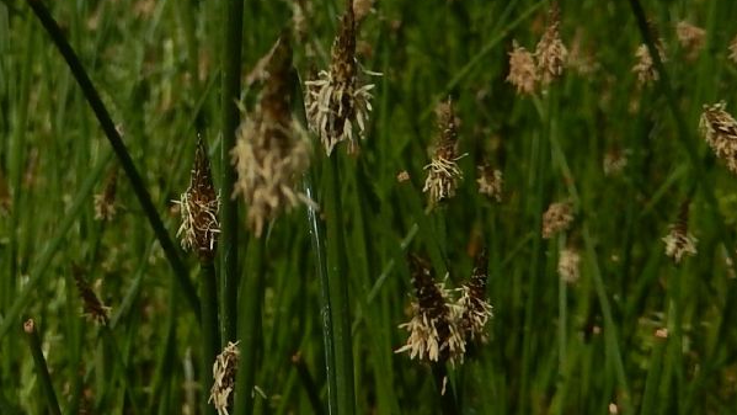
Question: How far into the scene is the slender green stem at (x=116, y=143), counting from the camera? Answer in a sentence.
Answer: It's about 8.4 inches away.

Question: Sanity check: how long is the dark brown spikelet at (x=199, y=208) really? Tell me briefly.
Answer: 0.5 inches or so.

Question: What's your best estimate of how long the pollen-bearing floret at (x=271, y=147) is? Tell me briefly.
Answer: Roughly 0.7 inches.

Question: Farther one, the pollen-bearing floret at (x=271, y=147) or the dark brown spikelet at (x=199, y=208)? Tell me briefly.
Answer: the dark brown spikelet

